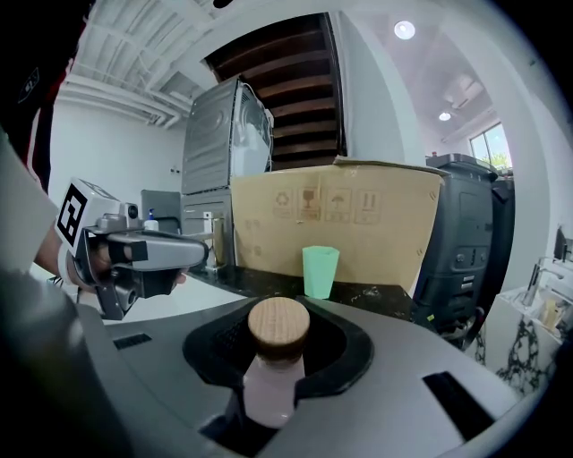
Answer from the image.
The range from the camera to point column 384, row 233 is 23.8 centimetres.
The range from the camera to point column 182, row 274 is 14.2 centimetres.
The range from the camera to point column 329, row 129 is 144.9 centimetres.
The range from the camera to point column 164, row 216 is 162.6 centimetres.
